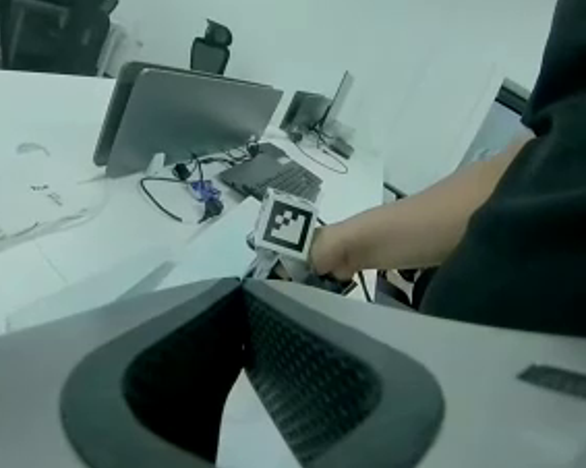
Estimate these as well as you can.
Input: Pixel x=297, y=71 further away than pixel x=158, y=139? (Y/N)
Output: Y
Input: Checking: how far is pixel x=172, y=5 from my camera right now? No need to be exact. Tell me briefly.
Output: That's 2.4 m.
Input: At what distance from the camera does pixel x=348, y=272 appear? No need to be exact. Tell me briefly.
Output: Approximately 0.4 m.
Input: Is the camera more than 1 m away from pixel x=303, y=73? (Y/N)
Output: Y
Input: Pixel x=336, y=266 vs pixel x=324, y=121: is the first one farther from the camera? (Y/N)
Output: N
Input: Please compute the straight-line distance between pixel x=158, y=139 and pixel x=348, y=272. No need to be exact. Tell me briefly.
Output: roughly 0.5 m
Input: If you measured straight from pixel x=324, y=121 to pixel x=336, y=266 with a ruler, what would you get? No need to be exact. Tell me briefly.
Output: Looks like 1.6 m.
